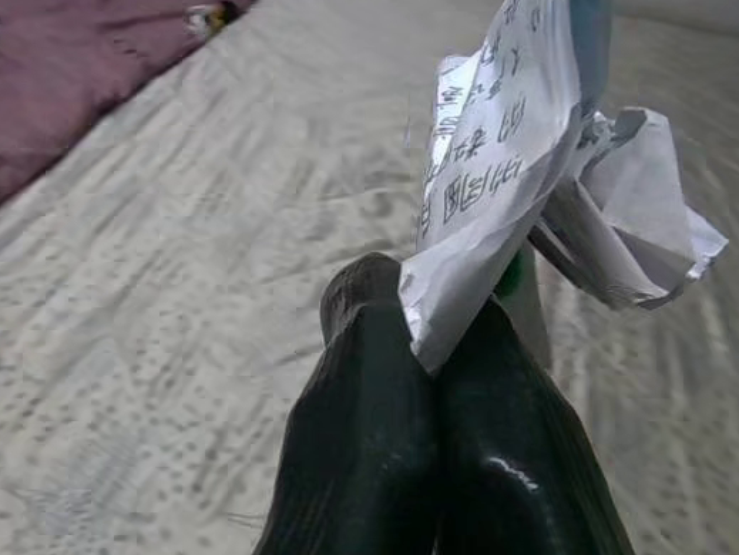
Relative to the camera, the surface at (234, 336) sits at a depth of 50.0 cm.
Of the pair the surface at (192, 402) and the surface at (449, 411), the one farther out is the surface at (192, 402).
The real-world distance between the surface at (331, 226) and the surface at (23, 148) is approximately 34.0 cm.
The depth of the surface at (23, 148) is 60.7 cm.
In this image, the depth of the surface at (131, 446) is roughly 42.2 cm.
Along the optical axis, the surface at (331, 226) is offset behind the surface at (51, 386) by 16.7 cm.
